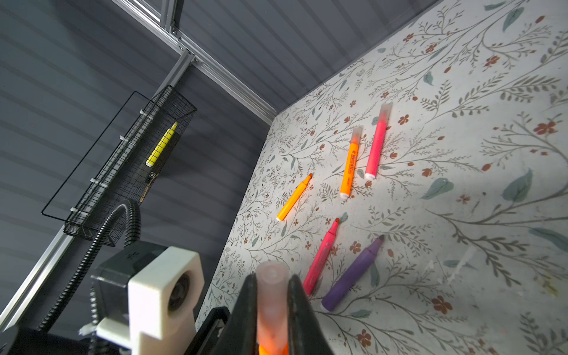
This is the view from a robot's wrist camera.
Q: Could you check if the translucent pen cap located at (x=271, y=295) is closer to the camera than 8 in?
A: yes
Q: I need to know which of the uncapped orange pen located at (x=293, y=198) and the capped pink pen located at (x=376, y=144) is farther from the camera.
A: The more distant is the uncapped orange pen.
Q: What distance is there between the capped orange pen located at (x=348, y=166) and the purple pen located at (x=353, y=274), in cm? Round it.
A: Approximately 16 cm.
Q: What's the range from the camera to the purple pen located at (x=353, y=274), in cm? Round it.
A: Roughly 25 cm.
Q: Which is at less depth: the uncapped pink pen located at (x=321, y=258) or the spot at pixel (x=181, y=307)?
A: The spot at pixel (x=181, y=307) is closest.
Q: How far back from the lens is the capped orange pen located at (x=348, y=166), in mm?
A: I'd say 343 mm.
